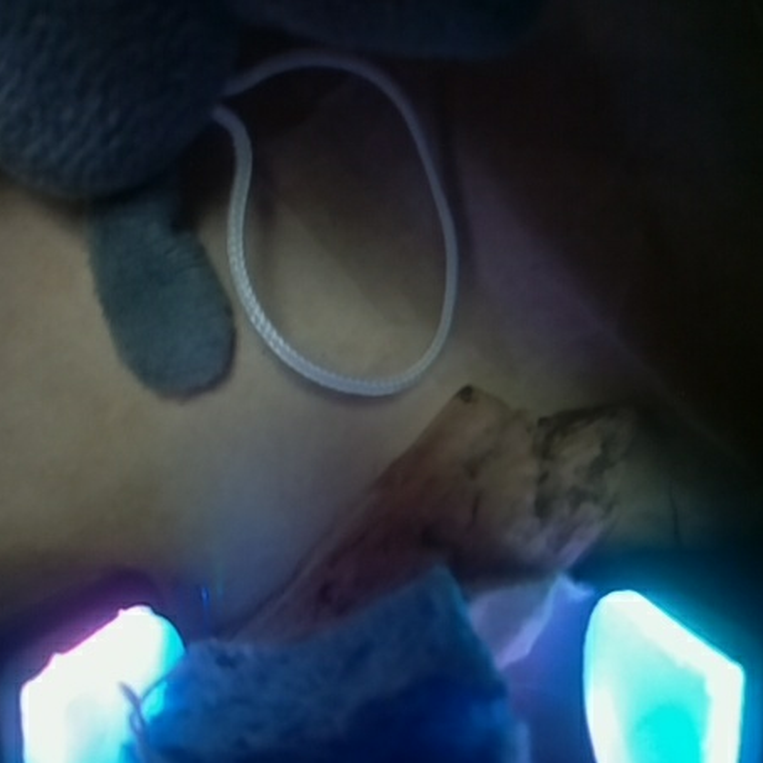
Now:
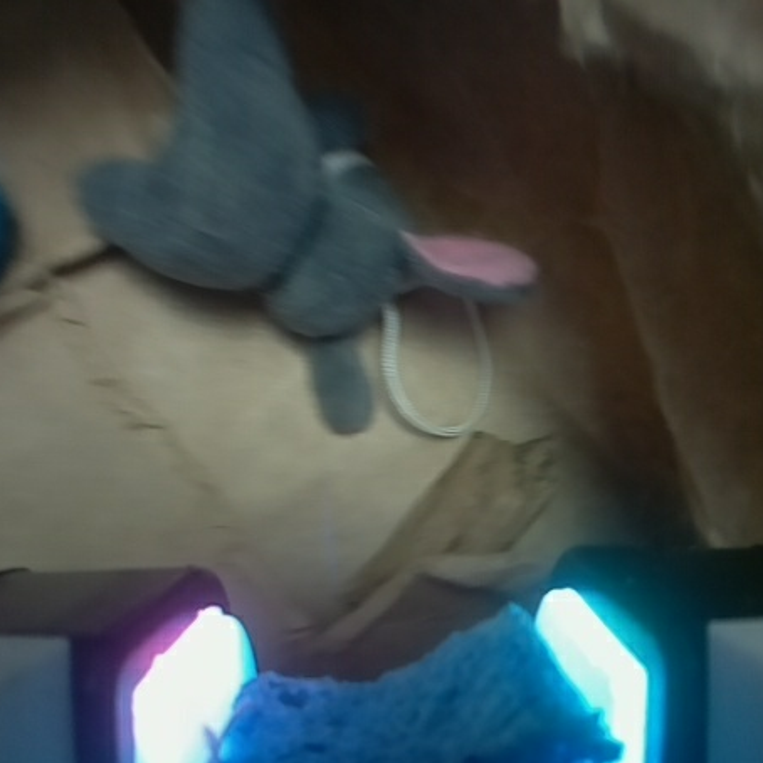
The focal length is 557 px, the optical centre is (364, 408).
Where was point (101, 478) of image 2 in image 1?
out of view
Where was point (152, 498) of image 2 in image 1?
out of view
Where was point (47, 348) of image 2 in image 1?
out of view
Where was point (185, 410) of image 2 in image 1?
out of view
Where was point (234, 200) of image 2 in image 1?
out of view
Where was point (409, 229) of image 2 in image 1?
out of view
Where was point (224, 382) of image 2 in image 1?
out of view
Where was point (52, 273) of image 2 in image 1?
out of view
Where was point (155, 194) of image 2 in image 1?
out of view
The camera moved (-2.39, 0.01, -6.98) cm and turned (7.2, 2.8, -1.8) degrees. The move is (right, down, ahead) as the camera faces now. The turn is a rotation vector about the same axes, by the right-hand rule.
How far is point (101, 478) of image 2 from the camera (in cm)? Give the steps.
Same point in image 1: out of view, so can't triangulate
Estimated depth ~ 13.3 cm
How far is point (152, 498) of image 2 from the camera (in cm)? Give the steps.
Same point in image 1: out of view, so can't triangulate
Estimated depth ~ 13.5 cm
